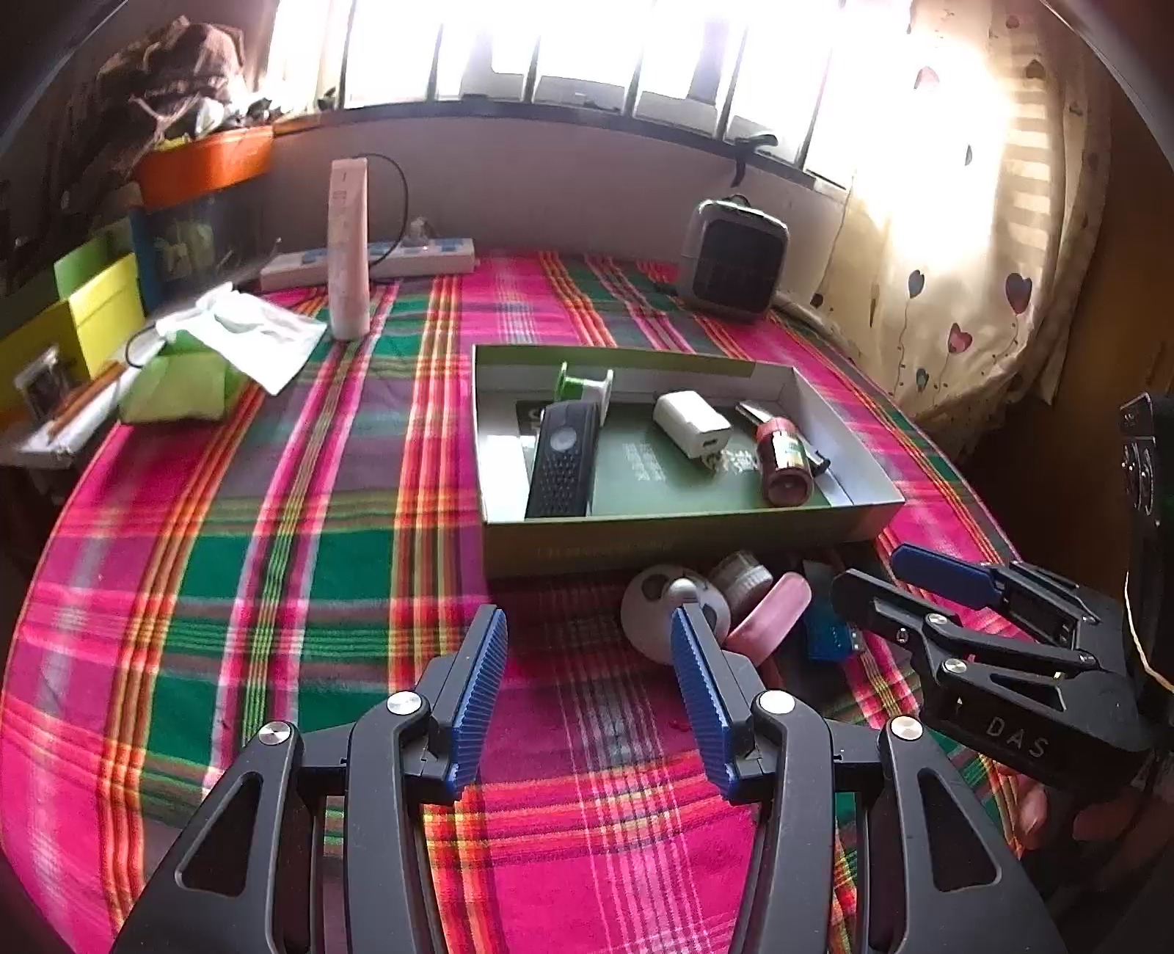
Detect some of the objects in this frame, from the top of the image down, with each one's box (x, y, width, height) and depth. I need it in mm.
black portable speaker: [677, 199, 112, 122]; 423 mm
white power strip: [259, 238, 216, 54]; 423 mm
green cardboard box: [473, 345, 431, 233]; 232 mm
white power adapter: [653, 390, 79, 69]; 253 mm
black remote control: [525, 400, 75, 119]; 193 mm
blue plastic object: [890, 544, 112, 65]; 144 mm
white round plastic object: [621, 564, 109, 101]; 173 mm
pink plastic object: [723, 572, 89, 94]; 163 mm
blue plastic object: [445, 609, 63, 191]; 78 mm
blue plastic object: [671, 609, 66, 192]; 77 mm

